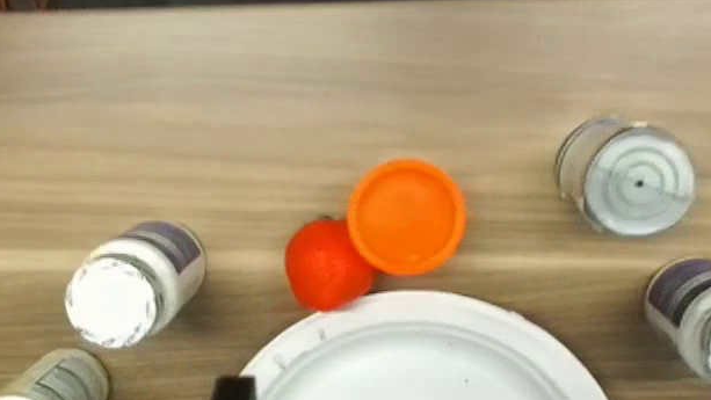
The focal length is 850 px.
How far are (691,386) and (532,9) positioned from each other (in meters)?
0.203

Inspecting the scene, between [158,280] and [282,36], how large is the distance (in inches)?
5.36

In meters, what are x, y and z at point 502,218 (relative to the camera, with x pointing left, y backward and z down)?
(-0.072, -0.422, 0.010)

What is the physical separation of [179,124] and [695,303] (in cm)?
25.3

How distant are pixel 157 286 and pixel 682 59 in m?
0.261

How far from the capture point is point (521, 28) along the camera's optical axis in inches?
16.16

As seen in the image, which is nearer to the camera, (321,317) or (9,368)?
(321,317)

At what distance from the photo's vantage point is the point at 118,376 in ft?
1.454

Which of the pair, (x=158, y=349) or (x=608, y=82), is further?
(x=158, y=349)

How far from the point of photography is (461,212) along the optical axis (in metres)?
0.366

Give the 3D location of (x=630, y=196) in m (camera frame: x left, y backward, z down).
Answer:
(-0.112, -0.353, -0.001)

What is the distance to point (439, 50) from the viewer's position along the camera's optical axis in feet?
1.356

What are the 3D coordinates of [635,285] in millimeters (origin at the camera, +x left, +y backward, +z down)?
(-138, -423, 43)

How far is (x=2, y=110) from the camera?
428 mm

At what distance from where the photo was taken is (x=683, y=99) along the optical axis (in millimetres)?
410

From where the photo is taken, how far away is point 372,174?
36.6 cm

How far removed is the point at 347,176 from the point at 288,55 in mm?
65

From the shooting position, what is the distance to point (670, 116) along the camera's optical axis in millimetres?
411

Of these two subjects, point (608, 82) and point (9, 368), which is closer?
point (608, 82)

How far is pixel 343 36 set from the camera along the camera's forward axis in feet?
1.362

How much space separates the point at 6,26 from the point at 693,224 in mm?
348
